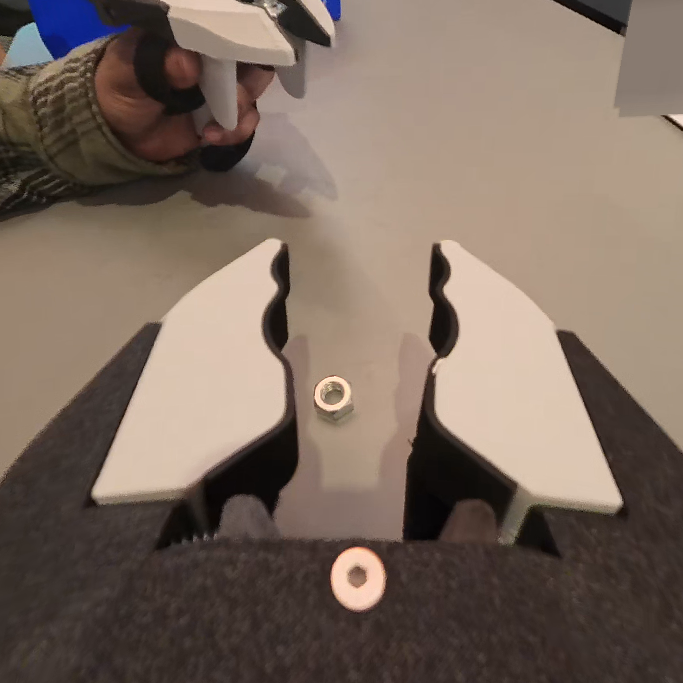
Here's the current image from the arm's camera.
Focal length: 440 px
Report the depth value at the loose silver nut @ (333, 398). Round it. Answer: 21 centimetres
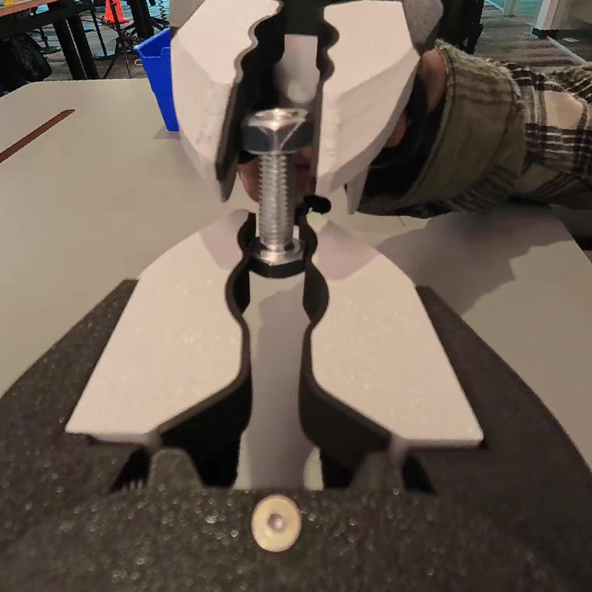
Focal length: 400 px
Report the depth value at point (249, 466). Round it. Answer: 20 centimetres
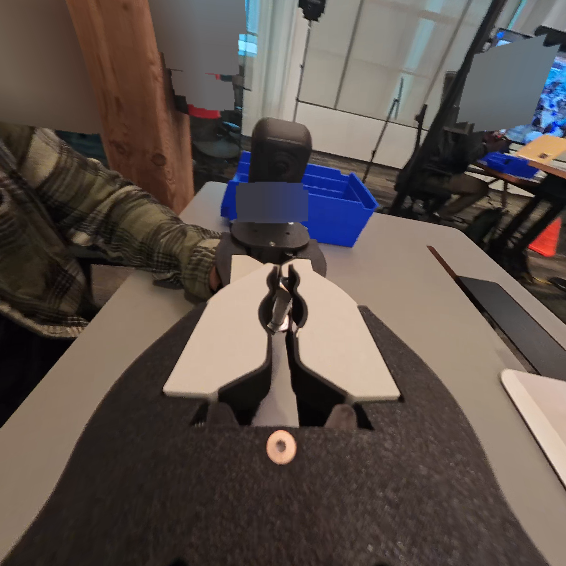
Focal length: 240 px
Report the depth value at the blue bin @ (333, 208). Round it. Answer: 45 centimetres
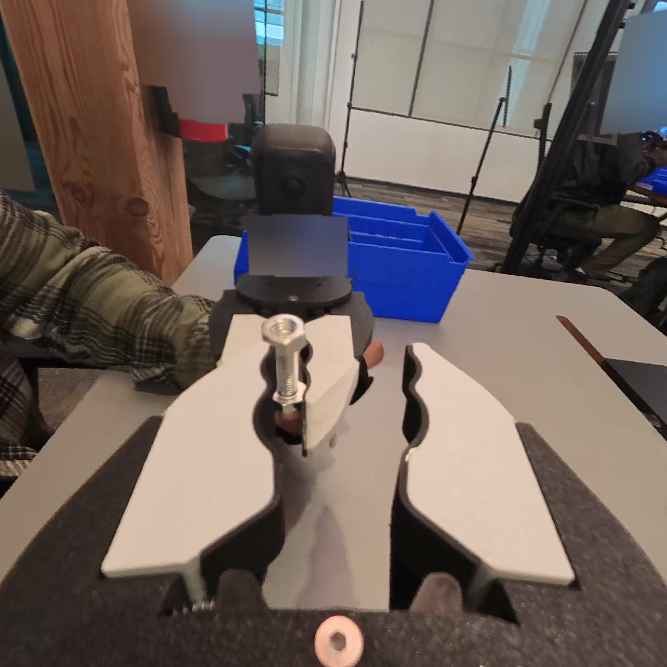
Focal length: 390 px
Report the depth value at the blue bin @ (405, 273). Round it. Answer: 50 centimetres
